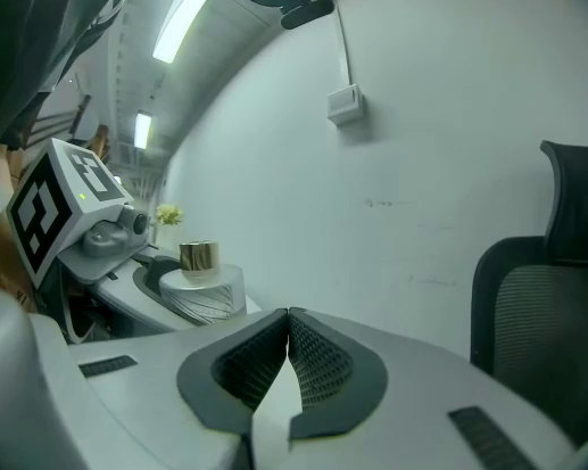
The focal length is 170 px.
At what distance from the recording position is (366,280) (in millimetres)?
347

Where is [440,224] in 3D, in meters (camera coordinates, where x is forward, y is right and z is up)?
(0.260, 0.269, 0.012)

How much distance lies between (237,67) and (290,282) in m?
2.028

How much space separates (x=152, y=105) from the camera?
5.161ft

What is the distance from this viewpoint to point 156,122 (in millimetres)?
1931

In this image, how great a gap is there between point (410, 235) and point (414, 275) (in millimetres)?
78

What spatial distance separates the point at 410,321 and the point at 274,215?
499mm

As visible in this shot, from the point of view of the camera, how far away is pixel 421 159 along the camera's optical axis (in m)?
0.294

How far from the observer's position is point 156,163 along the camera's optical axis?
274.7 centimetres

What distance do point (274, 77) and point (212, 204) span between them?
0.925 m

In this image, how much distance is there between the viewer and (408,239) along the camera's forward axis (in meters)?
0.300

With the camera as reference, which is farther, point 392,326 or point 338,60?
point 338,60

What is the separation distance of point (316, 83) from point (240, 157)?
559mm

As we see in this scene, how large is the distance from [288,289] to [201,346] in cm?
44.9

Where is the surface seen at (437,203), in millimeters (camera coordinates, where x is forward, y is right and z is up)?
(267, 272, 54)

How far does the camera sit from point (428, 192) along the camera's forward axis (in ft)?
0.922

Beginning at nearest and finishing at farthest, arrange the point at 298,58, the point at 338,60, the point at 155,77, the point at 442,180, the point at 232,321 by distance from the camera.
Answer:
1. the point at 232,321
2. the point at 442,180
3. the point at 338,60
4. the point at 298,58
5. the point at 155,77

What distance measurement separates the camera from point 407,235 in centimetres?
30.2

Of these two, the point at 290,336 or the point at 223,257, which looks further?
the point at 223,257

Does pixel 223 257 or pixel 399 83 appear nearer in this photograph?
pixel 399 83

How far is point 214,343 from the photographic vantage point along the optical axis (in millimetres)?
68

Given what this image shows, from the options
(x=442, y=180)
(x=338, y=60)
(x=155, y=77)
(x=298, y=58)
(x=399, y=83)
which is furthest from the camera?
(x=155, y=77)

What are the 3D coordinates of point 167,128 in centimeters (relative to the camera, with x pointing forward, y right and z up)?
(210.4, -209.4, 171.3)
